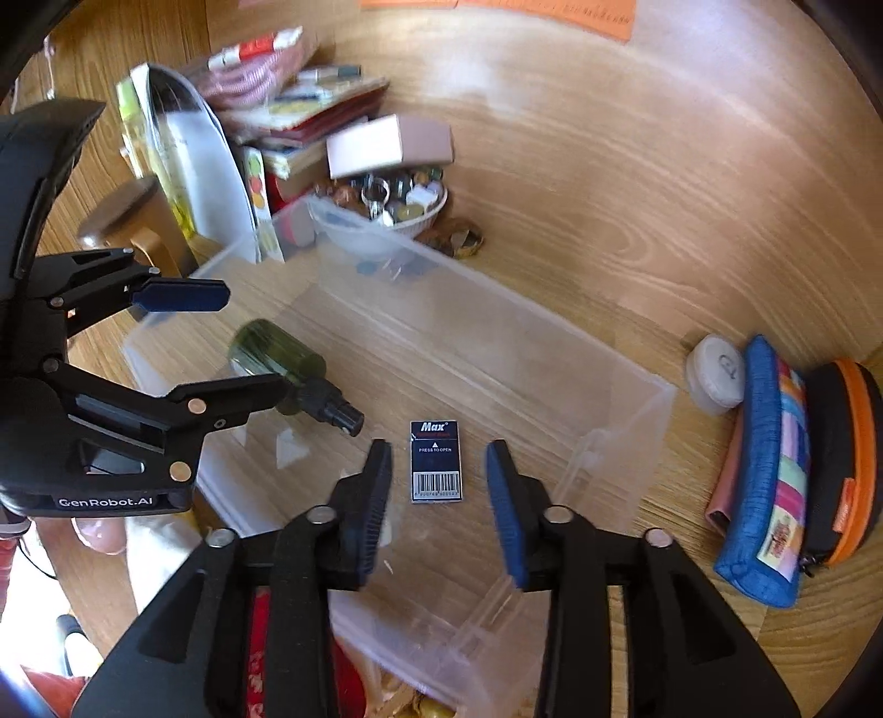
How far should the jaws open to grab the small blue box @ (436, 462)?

Approximately 1.1 inches.

